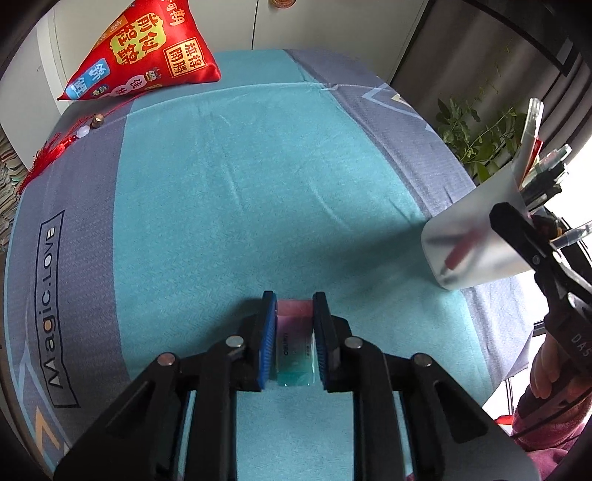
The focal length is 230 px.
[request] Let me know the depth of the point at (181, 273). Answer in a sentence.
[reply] The point at (181, 273) is at a depth of 4.9 in.
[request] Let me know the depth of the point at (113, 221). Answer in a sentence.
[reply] The point at (113, 221) is at a depth of 5.1 in.
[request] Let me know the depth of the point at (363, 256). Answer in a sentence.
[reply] The point at (363, 256) is at a depth of 6.0 in.
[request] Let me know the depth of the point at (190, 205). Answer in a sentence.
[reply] The point at (190, 205) is at a depth of 5.8 in.
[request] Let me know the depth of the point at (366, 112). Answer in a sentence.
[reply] The point at (366, 112) is at a depth of 9.6 in.
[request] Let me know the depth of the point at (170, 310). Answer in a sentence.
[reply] The point at (170, 310) is at a depth of 4.5 in.
